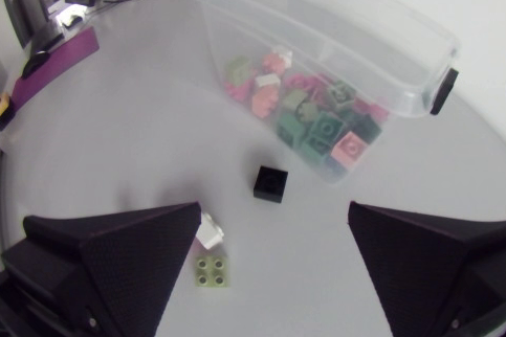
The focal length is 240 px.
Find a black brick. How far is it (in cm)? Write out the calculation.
Pixel: (270, 182)
Edge pixels: (266, 200), (274, 169)
Apparent size = √((274 - 266)² + (200 - 169)²) = 32 px
True size ≈ 3.6 cm
Distance from the camera = focal length × true size / apparent size = 240 × 3.6 / 32 = 27.0 cm
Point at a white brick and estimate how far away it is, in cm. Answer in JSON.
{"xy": [211, 232], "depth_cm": 20.9}
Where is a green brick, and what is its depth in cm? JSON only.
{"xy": [214, 271], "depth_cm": 19.7}
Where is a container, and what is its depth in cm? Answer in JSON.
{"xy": [413, 49], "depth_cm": 24.2}
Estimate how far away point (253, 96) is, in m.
0.296
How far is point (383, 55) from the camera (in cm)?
28.0
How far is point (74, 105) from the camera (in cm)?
33.4
